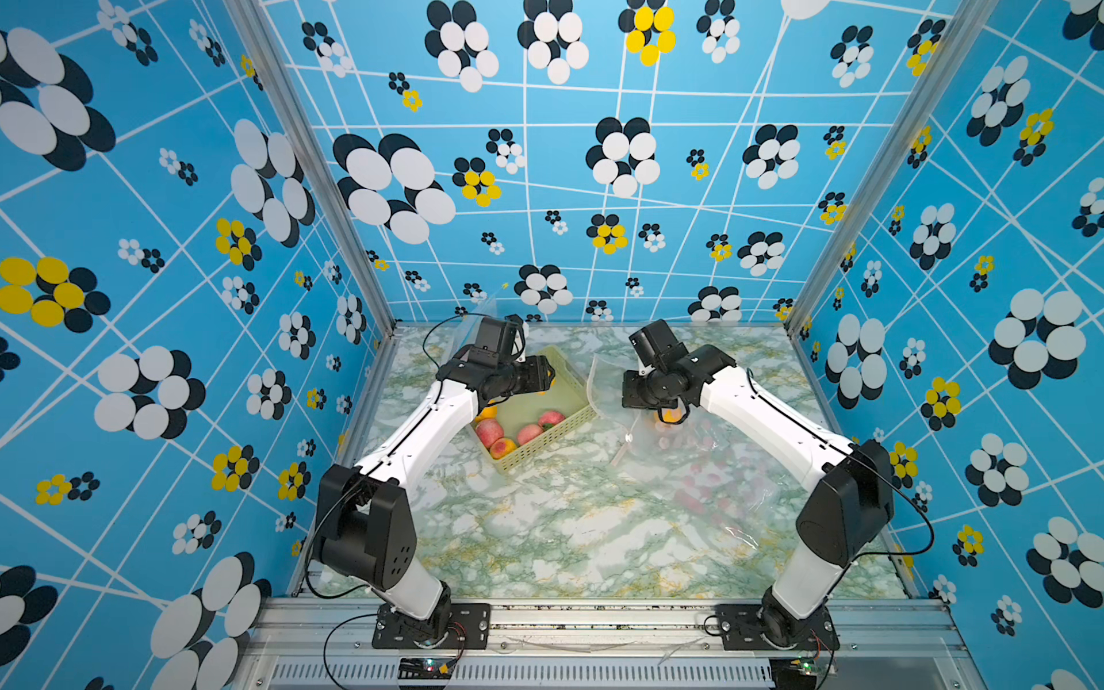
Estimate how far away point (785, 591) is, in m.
0.630
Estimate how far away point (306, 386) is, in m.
0.892
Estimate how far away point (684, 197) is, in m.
0.973
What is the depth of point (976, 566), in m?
0.716
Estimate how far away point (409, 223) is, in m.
1.021
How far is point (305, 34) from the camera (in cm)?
73.6
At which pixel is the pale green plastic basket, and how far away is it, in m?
(567, 393), 1.090 m
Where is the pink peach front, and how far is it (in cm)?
(531, 431), 93.7 cm
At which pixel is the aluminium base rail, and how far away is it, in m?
(323, 645), 0.680 m
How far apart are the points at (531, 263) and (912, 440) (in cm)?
92.9
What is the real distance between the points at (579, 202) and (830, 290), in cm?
69.1
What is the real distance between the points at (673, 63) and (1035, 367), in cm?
76.4
